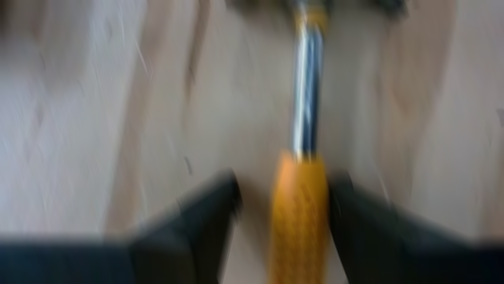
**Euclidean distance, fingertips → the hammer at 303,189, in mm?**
21

